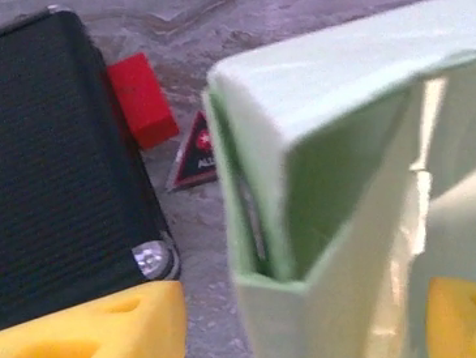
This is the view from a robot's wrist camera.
Query: Picture-wise, does getting the red block located at (146,109) to the small red-and-black triangular tag require moving it down or up?
Result: Down
Query: From the camera's view, to reach the small red-and-black triangular tag, which way must the black ribbed rectangular case located at (18,213) travel horizontally?
Result: Right
Query: Does steering the gripper right carry it toward the red block located at (146,109)?
Result: No
Query: Vertically in the frame, which direction is the red block located at (146,109) from the black ribbed rectangular case located at (18,213): down or up?
Result: Up
